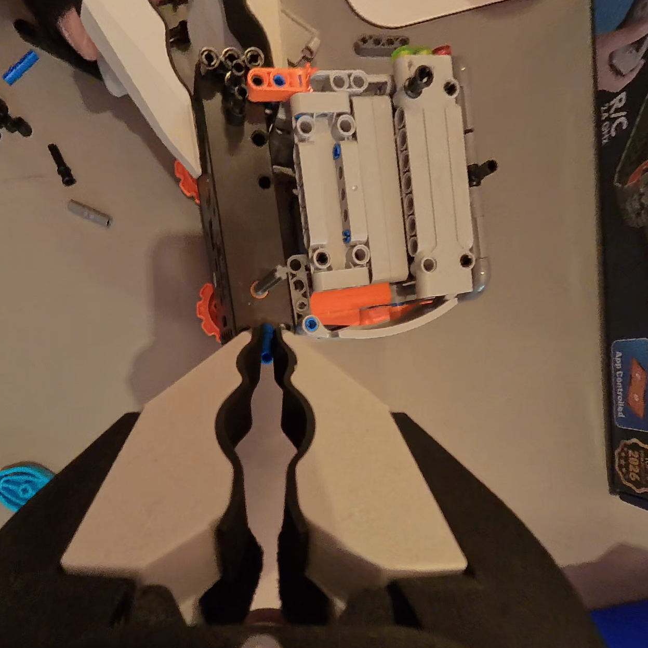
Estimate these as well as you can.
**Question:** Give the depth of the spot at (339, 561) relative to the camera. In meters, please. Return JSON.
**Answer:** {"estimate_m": 0.064}

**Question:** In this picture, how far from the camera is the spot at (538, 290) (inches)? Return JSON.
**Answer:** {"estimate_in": 11.4}

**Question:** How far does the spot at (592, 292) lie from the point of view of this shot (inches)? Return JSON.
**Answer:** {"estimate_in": 11.7}

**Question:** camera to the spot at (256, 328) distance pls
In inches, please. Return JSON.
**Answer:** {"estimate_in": 5.2}

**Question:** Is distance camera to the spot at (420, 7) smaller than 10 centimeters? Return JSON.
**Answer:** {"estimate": false}

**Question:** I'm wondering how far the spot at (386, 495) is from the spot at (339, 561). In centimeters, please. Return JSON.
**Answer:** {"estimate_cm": 1.5}

